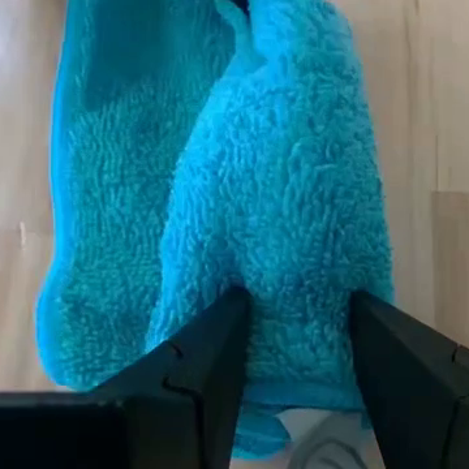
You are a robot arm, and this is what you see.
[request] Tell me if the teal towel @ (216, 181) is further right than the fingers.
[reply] no
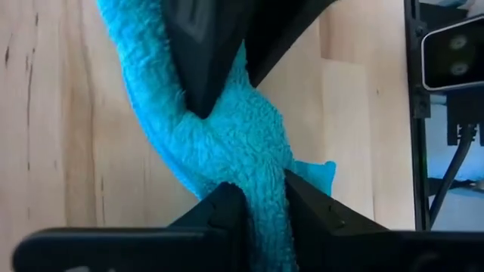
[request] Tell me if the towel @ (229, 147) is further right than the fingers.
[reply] no
